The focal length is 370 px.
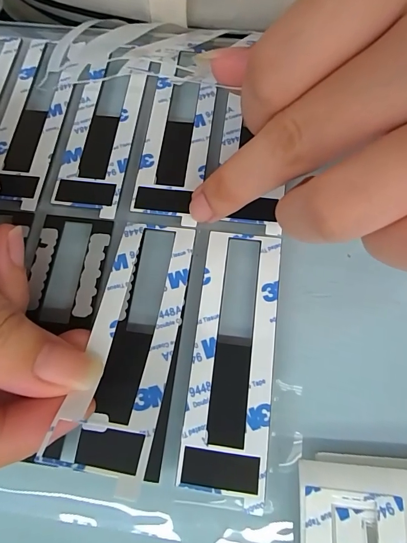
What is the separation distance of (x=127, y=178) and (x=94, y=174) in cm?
1.4

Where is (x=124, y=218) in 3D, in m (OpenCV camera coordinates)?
(-0.031, -0.021, 0.145)

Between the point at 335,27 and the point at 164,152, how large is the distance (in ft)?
0.288

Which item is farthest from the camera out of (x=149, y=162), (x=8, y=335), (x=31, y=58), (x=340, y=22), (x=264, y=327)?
(x=31, y=58)

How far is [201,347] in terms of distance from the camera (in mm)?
127

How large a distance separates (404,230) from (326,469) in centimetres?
7.7

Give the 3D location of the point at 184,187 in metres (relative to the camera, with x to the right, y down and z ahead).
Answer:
(-0.008, -0.034, 0.148)

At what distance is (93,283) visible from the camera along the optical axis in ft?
0.448

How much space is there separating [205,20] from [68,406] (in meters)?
0.207

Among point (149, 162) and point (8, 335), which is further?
point (149, 162)

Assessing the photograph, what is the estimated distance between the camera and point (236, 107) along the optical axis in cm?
15.9

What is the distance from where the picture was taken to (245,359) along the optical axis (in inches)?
4.93

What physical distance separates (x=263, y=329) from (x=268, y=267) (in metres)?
0.023

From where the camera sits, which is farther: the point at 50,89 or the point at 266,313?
the point at 50,89

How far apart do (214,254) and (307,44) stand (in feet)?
0.242

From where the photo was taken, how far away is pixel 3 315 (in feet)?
0.325

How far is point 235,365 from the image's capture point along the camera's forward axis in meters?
0.125

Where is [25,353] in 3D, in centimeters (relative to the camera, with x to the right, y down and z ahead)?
(-4.9, 2.3, 10.0)

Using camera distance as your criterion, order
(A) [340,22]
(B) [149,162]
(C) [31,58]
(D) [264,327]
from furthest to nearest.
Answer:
(C) [31,58], (B) [149,162], (D) [264,327], (A) [340,22]

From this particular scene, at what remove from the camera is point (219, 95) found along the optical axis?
162mm

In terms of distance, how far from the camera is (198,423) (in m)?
0.119

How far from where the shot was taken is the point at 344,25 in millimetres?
78
